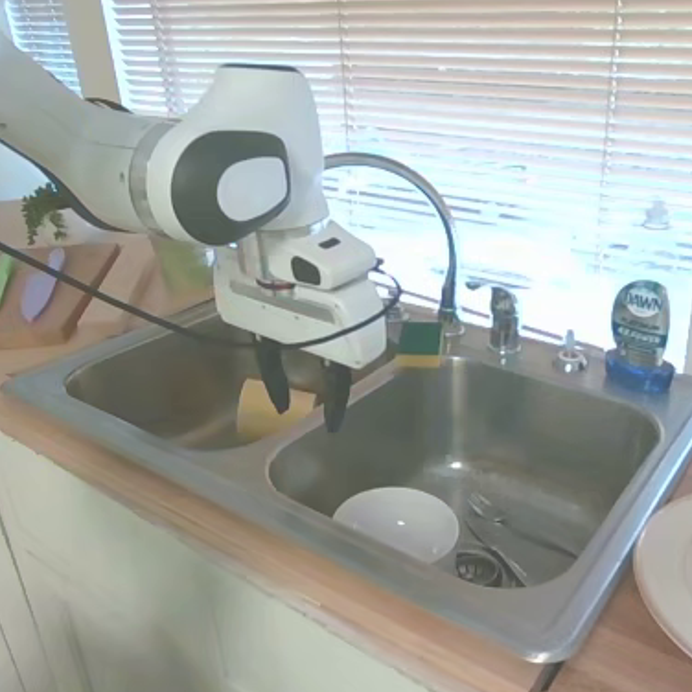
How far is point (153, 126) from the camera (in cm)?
54.7
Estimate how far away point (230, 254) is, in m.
0.710
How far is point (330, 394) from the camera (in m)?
0.698
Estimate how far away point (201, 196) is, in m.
0.516
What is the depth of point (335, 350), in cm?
65.4
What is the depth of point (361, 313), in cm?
62.8
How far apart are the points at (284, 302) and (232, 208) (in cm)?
15.7
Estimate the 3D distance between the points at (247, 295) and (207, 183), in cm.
20.4
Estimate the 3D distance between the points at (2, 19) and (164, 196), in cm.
15.3
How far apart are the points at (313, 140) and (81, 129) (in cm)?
17.8
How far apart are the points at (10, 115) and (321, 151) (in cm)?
23.2
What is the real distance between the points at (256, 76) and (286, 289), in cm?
18.4
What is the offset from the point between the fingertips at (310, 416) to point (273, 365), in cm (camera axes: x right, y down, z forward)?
-3.7, -5.4, -0.8
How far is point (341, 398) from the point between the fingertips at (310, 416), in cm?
6.7
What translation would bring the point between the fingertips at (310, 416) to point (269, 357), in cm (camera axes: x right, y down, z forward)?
-3.9, -6.2, -1.5
